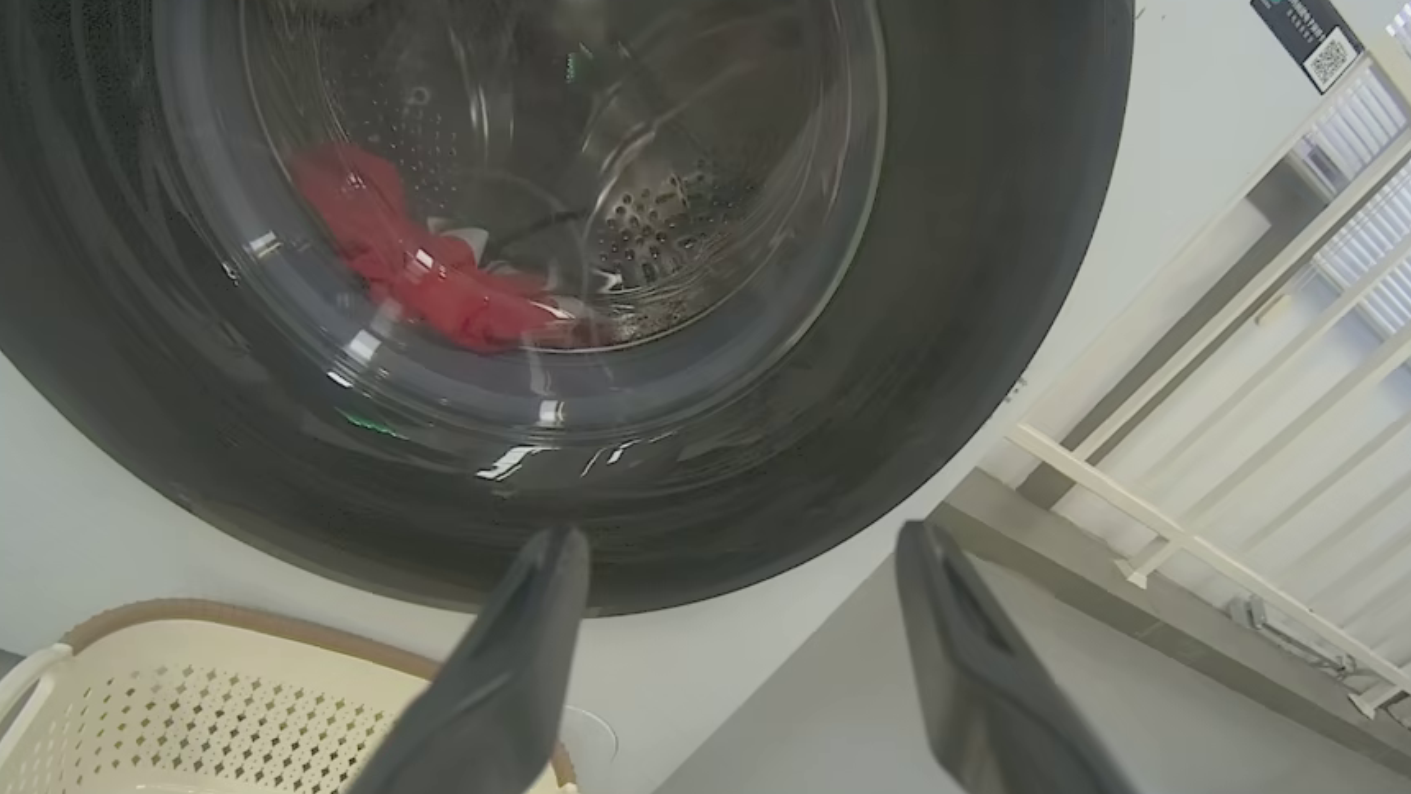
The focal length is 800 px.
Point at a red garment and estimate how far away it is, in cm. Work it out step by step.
Location: (488, 309)
Edge pixels: (291, 159), (523, 342)
Size in pixels = √((523 − 291)² + (342 − 159)²) = 295 px
True size ≈ 15.7 cm
Distance = focal length × true size / size in pixels = 800 × 15.7 / 295 = 42.6 cm
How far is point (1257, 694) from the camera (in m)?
1.90
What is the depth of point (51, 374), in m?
0.34
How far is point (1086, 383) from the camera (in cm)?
170.7
